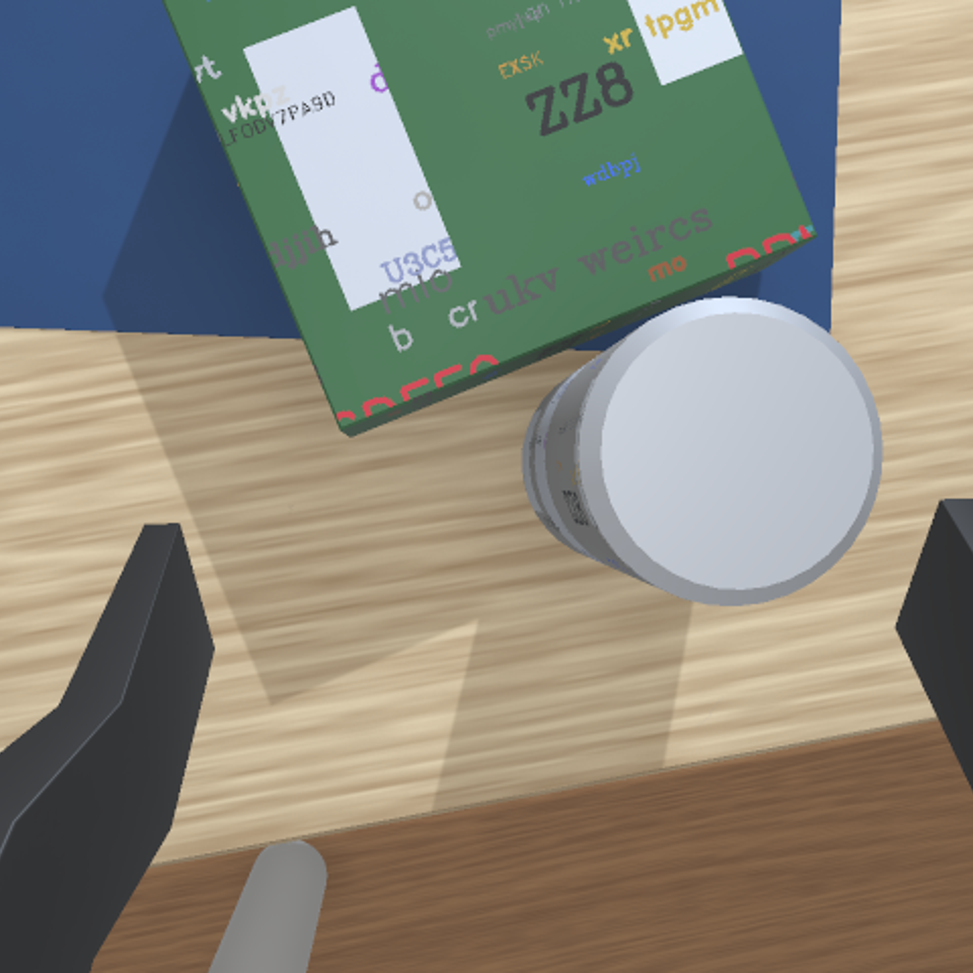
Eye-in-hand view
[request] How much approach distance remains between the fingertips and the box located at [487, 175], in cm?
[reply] 18.4cm
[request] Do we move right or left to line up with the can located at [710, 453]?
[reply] right
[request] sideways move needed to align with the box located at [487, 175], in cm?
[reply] left 0.3cm
